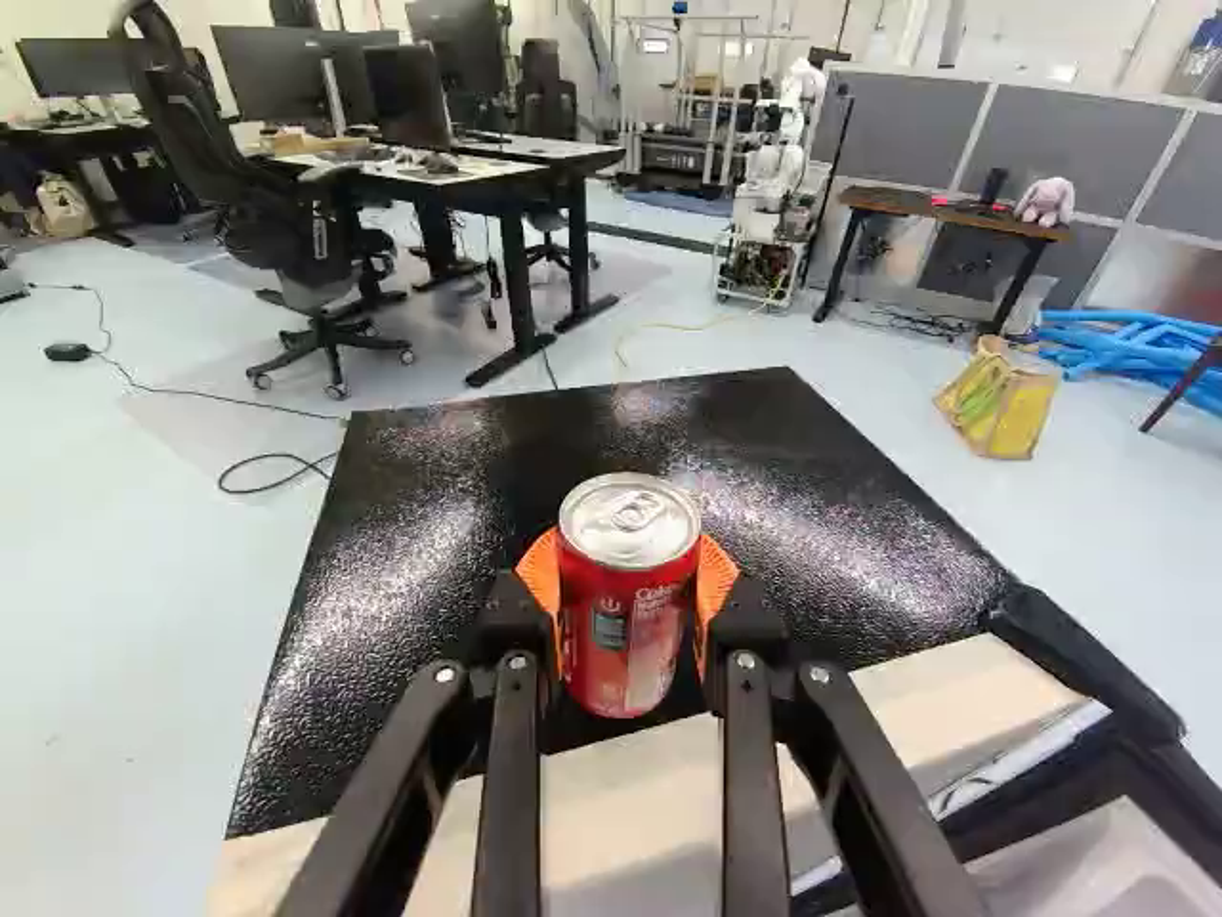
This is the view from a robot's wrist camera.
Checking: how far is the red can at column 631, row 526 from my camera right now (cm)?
Looks like 13.3 centimetres.

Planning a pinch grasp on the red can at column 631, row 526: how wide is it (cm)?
roughly 3.9 centimetres

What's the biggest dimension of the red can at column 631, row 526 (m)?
close to 0.084 metres

